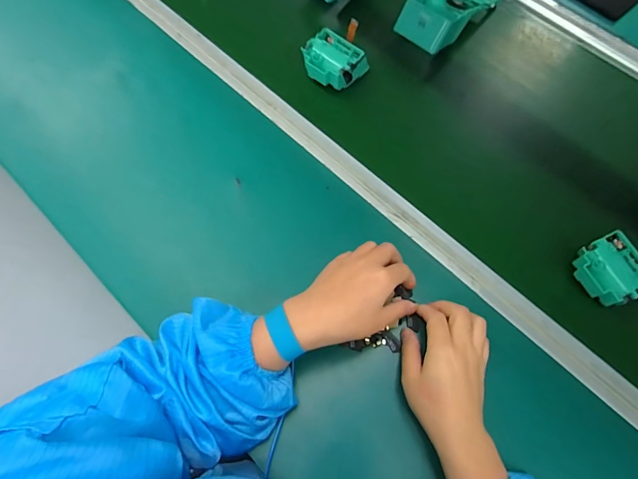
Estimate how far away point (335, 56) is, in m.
0.535
